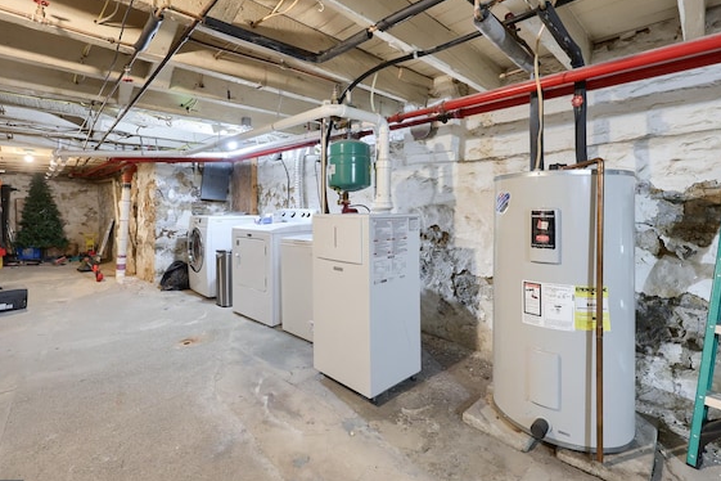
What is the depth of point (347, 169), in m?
2.125
